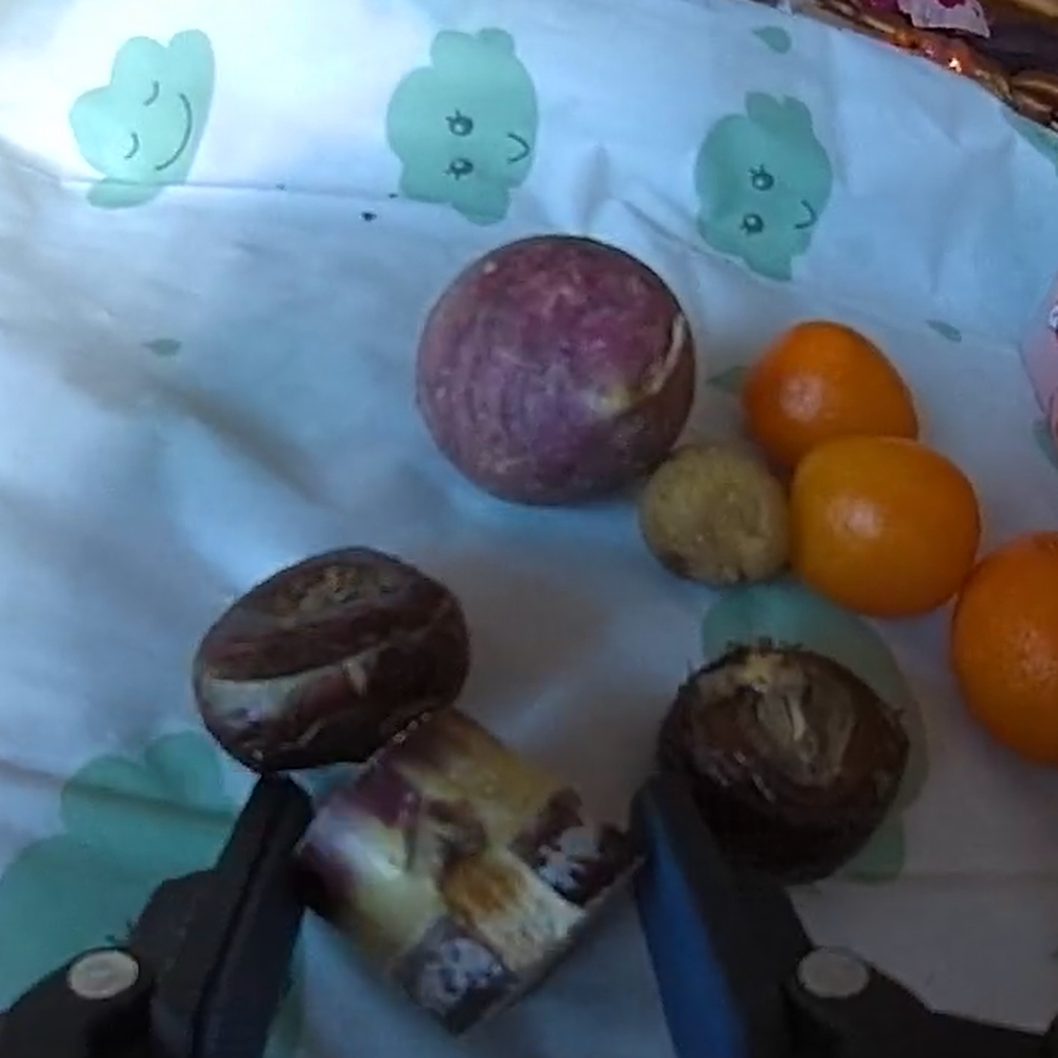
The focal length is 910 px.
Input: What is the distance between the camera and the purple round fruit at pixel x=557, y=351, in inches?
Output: roughly 5.6 inches
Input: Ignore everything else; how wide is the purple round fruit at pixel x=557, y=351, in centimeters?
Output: roughly 4.8 centimeters
